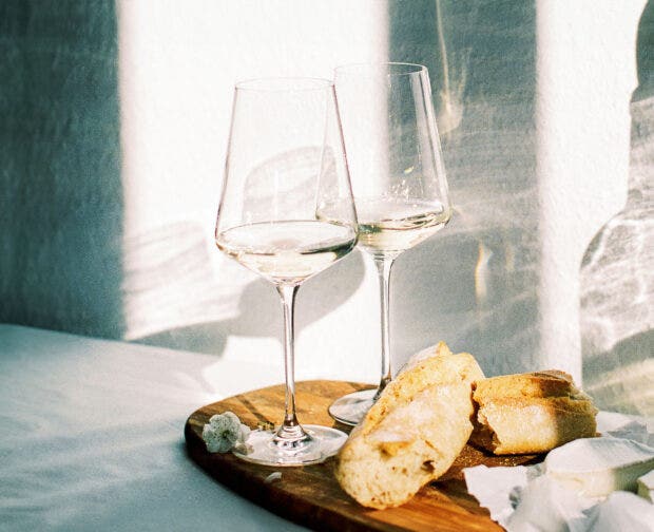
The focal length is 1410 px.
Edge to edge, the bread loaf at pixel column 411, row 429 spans 5.4 centimetres.
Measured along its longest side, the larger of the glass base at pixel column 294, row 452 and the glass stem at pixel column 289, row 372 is the glass stem.
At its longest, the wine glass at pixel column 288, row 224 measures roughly 22.2 centimetres.
